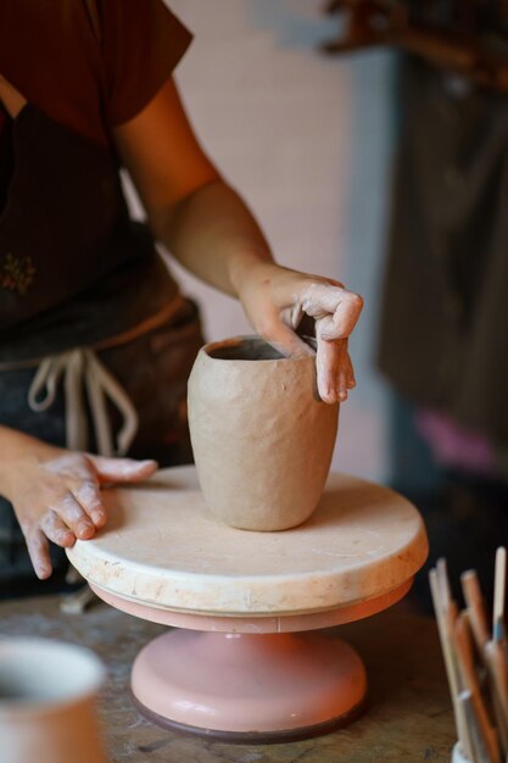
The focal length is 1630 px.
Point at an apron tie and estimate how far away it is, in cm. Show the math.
Position in the image: (96, 397)
Edges: (45, 357), (128, 449)
Span in pixels = sqrt((128 - 45)^2 + (449 - 357)^2) = 124 px
Real span ≈ 12.2 cm
Depth = focal length * real span / span in pixels = 1630 * 12.2 / 124 = 160.4 cm
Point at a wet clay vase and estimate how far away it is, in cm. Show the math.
Position in the image: (258, 434)
Edges: (239, 337), (278, 529)
Span in pixels = sqrt((278 - 239)^2 + (529 - 337)^2) = 196 px
Real span ≈ 16.4 cm
Depth = focal length * real span / span in pixels = 1630 * 16.4 / 196 = 136.4 cm
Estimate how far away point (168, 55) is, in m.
1.562
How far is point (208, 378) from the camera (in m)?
1.363
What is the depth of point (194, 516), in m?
1.412
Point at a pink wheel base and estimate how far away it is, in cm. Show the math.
Position in the image: (249, 684)
Edges: (132, 681), (366, 689)
Span in pixels = sqrt((366 - 132)^2 + (689 - 681)^2) = 234 px
Real span ≈ 19.8 cm
Depth = focal length * real span / span in pixels = 1630 * 19.8 / 234 = 137.9 cm
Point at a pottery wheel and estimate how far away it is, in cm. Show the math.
Position in the image: (250, 601)
Edges: (104, 599), (406, 591)
Span in pixels = sqrt((406 - 104)^2 + (599 - 591)^2) = 302 px
Real span ≈ 25.1 cm
Depth = focal length * real span / span in pixels = 1630 * 25.1 / 302 = 135.5 cm
